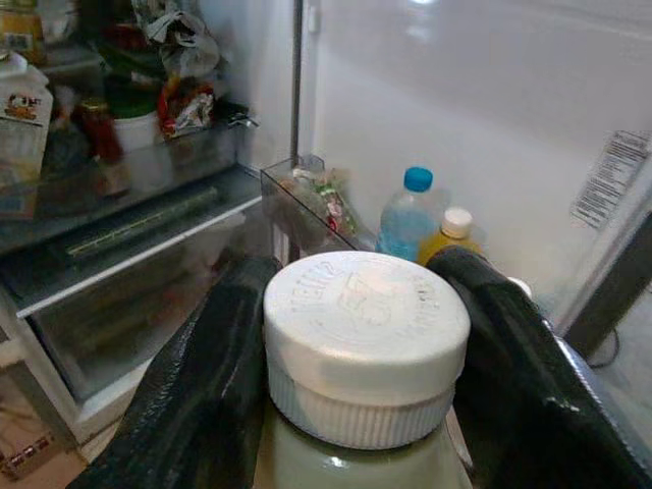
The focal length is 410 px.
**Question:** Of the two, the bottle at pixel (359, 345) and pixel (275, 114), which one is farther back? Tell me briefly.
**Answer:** pixel (275, 114)

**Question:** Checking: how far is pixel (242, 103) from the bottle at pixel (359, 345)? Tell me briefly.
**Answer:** Roughly 0.796 metres in a straight line.

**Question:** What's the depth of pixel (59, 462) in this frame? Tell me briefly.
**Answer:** Somewhere near 0.778 metres.

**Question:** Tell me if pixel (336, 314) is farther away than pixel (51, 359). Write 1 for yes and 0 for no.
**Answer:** 0

